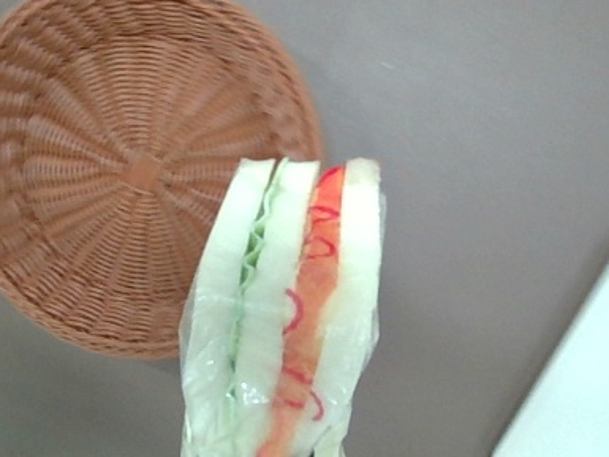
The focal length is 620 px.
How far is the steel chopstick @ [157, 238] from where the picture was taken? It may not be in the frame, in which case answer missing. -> missing
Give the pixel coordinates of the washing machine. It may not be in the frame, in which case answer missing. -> missing
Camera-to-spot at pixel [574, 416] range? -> Approx. 0.528 m.
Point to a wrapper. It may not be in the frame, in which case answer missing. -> [209, 396]
